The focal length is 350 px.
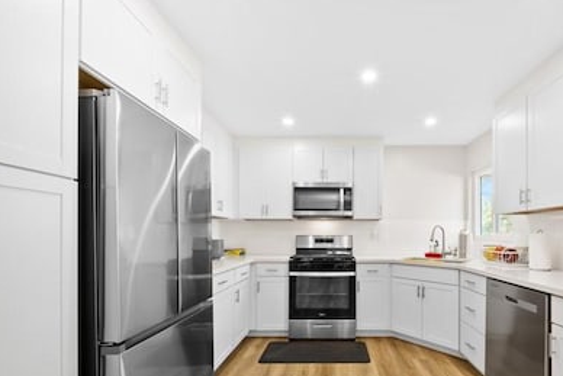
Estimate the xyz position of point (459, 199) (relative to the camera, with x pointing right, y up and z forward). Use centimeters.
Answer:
(247, -16, 459)

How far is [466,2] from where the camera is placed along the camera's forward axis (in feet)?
6.30

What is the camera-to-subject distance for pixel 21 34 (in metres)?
1.29

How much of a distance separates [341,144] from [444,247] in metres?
1.95

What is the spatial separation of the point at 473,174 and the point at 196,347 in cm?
404

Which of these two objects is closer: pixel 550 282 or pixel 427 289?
pixel 550 282

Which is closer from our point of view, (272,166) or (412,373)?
(412,373)

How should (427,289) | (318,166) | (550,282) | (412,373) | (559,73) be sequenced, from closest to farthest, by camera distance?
1. (550,282)
2. (559,73)
3. (412,373)
4. (427,289)
5. (318,166)

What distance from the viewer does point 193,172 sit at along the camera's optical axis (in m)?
2.15

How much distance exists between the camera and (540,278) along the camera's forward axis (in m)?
2.02

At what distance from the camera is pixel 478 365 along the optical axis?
8.41ft

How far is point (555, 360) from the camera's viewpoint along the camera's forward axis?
5.23 ft

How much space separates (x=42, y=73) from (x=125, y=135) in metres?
0.32

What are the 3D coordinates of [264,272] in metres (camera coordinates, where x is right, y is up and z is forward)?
(-0.17, -0.99, 4.07)

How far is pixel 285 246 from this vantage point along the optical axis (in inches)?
190

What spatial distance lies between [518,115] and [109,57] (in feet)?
9.33

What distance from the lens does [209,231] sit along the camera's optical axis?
232cm

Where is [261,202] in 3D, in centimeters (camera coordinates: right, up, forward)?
(-21, -21, 462)

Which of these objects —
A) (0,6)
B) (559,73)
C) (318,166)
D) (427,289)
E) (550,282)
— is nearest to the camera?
(0,6)

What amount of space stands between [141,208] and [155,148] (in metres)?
0.31

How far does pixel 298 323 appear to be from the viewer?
3.85 m

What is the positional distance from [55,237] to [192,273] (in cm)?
81
